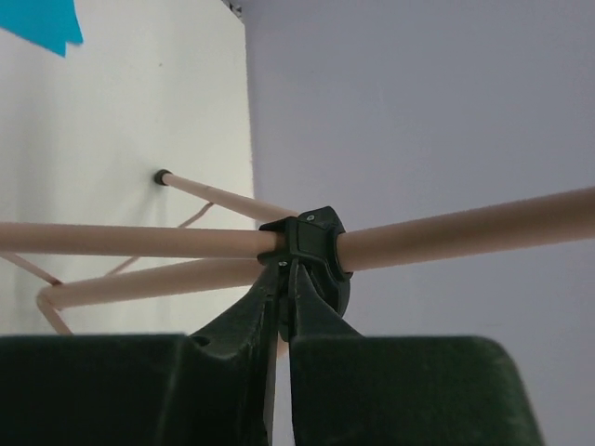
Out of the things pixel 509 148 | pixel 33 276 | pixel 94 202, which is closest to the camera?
pixel 33 276

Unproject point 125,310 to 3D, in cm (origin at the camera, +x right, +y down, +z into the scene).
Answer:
(-17.9, 8.8, 37.3)

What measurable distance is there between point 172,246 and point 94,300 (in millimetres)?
150

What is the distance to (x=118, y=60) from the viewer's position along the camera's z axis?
0.424 metres

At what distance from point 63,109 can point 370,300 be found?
428 mm

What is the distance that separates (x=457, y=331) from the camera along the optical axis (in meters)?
0.454

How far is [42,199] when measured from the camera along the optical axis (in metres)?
0.321

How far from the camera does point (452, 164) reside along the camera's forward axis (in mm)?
497

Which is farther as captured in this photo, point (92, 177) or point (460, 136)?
point (460, 136)

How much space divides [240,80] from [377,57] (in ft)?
0.808

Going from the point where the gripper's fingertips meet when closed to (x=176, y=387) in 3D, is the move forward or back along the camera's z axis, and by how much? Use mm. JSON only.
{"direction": "back", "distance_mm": 114}

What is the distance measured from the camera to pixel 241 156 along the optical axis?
2.019 ft

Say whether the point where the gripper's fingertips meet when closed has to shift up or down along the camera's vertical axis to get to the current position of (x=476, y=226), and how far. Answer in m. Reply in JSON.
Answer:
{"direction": "up", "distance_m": 0.019}

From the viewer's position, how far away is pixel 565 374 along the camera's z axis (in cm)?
39.5

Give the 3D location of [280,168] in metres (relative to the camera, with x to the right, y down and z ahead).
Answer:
(-0.034, -0.097, 0.627)

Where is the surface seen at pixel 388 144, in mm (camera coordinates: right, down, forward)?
(132, -121, 547)

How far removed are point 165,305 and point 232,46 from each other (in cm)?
48.2

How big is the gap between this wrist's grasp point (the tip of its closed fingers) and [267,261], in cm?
1.7

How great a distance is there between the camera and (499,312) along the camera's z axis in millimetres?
437

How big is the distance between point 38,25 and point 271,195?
1.219 ft

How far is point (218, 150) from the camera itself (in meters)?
0.565

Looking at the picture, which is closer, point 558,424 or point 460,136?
point 558,424

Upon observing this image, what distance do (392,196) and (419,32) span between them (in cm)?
25.9

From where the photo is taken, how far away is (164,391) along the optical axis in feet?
0.107

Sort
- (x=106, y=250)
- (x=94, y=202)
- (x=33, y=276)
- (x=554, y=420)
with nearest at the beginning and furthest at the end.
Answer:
(x=106, y=250), (x=33, y=276), (x=94, y=202), (x=554, y=420)

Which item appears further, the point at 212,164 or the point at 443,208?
the point at 212,164

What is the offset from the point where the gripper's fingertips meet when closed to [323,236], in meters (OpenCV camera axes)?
(0.017, -0.014, 0.025)
